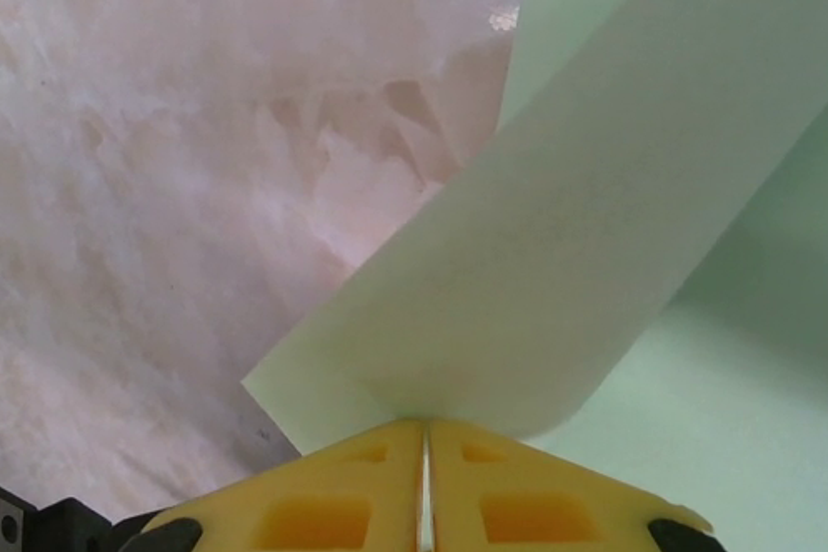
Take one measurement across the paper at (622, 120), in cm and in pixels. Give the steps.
True size ≈ 3.5 cm
Endpoints: (566, 65), (727, 224)
Size in pixels = √((727 − 566)² + (224 − 65)²) = 226 px
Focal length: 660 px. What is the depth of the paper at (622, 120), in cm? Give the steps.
Distance = focal length × true size ÷ size in pixels = 660 × 3.5 ÷ 226 = 10.2 cm
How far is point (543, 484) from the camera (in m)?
0.071
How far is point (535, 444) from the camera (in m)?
0.127
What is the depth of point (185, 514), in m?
0.065
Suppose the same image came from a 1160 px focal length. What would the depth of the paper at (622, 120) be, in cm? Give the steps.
Distance = focal length × true size ÷ size in pixels = 1160 × 3.5 ÷ 226 = 18.0 cm
